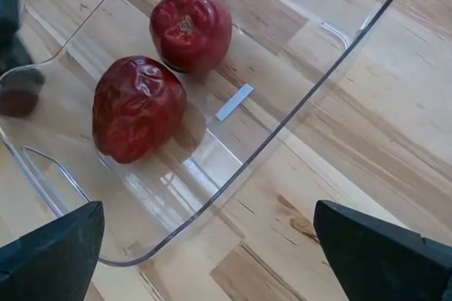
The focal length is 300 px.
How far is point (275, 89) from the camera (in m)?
0.26
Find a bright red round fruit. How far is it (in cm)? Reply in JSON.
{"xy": [191, 22], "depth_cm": 22.0}
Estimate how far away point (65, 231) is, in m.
0.08
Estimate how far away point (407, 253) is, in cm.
6.8
